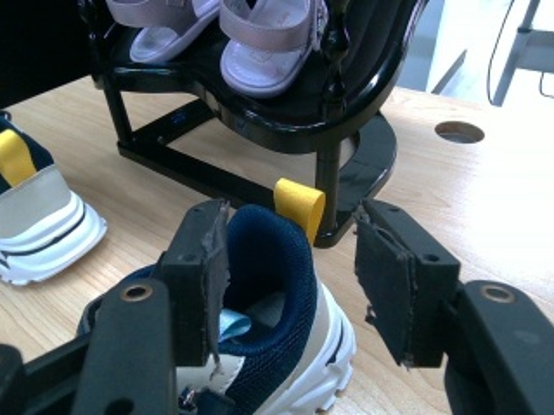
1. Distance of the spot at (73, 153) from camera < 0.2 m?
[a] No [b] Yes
a
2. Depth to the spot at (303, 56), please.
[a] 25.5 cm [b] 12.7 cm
a
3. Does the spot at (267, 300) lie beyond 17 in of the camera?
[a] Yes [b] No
b
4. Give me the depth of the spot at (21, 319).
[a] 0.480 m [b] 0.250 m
b
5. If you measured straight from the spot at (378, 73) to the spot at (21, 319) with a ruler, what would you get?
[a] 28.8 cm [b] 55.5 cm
a
